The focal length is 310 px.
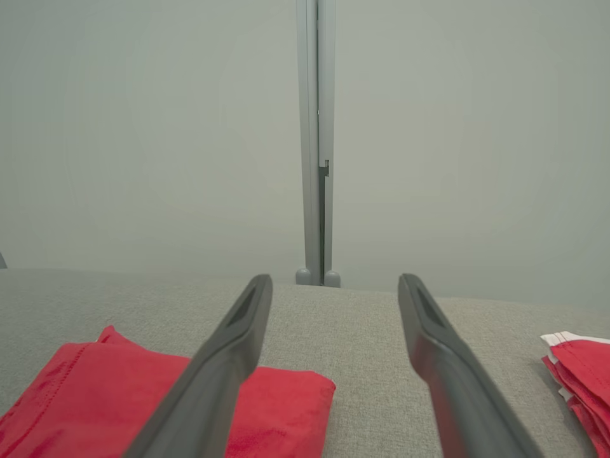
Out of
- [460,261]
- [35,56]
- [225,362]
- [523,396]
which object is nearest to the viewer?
[225,362]

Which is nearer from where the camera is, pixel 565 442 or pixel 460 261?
pixel 565 442

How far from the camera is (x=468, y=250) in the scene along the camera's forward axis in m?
0.661

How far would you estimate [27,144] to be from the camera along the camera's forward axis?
0.842 metres

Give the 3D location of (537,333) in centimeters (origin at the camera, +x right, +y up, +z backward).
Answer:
(25.9, -11.5, -32.1)

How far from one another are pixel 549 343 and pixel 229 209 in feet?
2.191

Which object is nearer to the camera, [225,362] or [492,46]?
[225,362]

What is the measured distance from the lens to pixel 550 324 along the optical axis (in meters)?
0.339

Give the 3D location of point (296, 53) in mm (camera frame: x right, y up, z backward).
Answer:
(-16, 343, -641)

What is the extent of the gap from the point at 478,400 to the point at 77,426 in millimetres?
227

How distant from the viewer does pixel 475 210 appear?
0.636 metres

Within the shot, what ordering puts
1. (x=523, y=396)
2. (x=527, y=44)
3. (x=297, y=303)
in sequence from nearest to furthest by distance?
1. (x=523, y=396)
2. (x=297, y=303)
3. (x=527, y=44)

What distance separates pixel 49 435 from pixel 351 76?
2.158ft

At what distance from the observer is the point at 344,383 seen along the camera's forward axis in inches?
9.96

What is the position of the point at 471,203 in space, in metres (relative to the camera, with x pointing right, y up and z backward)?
(0.345, 0.054, -0.634)

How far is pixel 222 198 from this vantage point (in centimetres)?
76.3

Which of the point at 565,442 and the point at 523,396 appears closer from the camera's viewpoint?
the point at 565,442

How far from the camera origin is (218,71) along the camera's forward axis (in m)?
0.685

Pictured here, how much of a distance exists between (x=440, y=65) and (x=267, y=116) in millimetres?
351

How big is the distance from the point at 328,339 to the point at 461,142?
1.638ft

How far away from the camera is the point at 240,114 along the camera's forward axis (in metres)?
0.699

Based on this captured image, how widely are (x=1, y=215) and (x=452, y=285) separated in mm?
1240

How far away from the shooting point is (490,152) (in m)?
0.601
